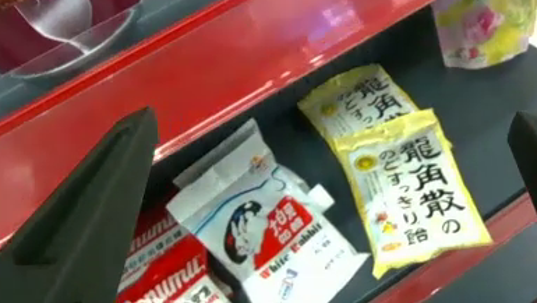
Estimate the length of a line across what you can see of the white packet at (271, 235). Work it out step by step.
True span ~ 11.9 cm
Opposite edges: (231, 271), (312, 201)
Span in the image = sqrt((312 - 231)**2 + (271 - 201)**2) = 107 px
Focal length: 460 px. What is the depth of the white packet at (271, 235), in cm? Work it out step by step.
Distance from the camera = focal length * true span / span in the image = 460 * 11.9 / 107 = 51.2 cm
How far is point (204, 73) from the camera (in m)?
0.165
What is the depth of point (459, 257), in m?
0.503
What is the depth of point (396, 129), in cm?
58.2
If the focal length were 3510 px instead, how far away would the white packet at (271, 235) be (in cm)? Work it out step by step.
Distance from the camera = focal length * true span / span in the image = 3510 * 11.9 / 107 = 390.4 cm
